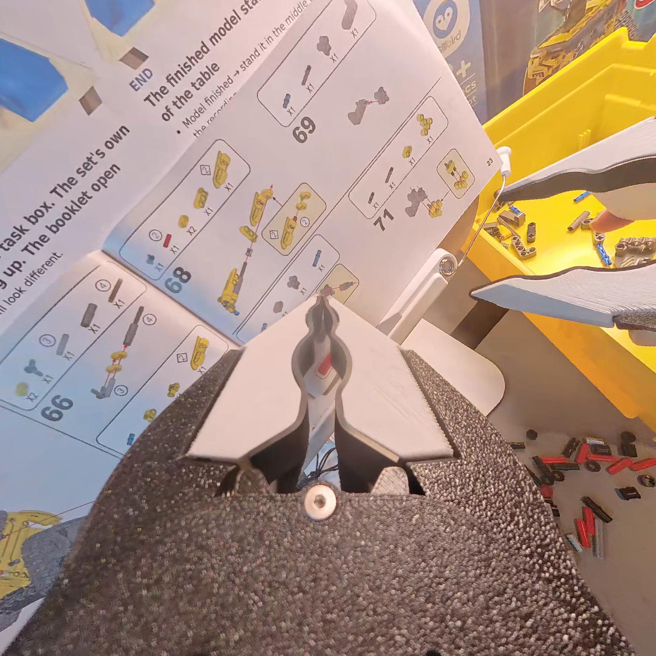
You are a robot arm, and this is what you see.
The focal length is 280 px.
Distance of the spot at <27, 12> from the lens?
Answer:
101 millimeters
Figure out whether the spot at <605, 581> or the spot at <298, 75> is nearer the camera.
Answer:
The spot at <298, 75>
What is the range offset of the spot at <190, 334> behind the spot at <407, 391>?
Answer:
49 millimeters
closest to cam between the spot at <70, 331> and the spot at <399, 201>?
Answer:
The spot at <70, 331>
